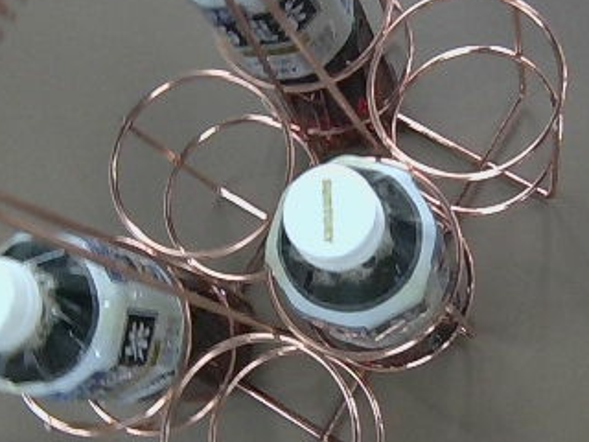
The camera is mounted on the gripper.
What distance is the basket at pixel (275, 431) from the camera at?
49.9 centimetres
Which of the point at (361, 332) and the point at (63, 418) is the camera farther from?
the point at (63, 418)
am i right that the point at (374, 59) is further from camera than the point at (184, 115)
no
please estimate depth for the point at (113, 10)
59.9 centimetres
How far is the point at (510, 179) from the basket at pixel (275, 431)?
20.1 centimetres
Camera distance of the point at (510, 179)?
48.3 centimetres
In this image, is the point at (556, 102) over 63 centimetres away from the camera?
no
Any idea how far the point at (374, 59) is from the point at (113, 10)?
22.8 centimetres
